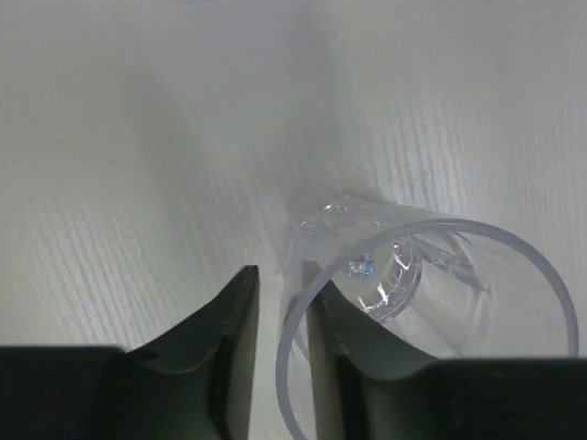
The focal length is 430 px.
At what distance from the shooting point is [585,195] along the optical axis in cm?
20.1

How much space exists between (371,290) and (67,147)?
0.15m

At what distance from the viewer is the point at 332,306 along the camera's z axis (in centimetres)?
10.2

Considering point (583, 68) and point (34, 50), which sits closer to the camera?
point (34, 50)

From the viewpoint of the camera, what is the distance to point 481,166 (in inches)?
7.62

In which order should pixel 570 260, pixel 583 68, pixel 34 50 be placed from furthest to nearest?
1. pixel 570 260
2. pixel 583 68
3. pixel 34 50

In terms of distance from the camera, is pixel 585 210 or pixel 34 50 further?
pixel 585 210

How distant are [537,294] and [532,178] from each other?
2.30 inches

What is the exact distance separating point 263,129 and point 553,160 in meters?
0.13

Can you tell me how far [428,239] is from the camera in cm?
19.1

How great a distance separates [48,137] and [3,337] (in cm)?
9.7

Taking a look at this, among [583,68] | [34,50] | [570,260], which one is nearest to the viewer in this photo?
[34,50]

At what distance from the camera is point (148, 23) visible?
0.17 metres

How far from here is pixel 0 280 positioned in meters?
0.18

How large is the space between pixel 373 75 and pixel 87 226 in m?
0.14

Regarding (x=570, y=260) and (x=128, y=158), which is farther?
(x=570, y=260)

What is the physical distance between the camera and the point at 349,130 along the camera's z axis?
18.5cm

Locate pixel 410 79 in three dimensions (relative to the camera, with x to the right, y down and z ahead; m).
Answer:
(0.050, -0.060, 0.182)

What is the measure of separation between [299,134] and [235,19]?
5.3cm

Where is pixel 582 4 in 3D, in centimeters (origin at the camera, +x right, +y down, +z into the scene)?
(12.1, -9.1, 18.2)

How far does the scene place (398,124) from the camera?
0.19 m

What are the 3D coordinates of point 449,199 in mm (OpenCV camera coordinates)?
(71, -9, 195)

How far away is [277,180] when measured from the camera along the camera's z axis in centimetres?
18.6
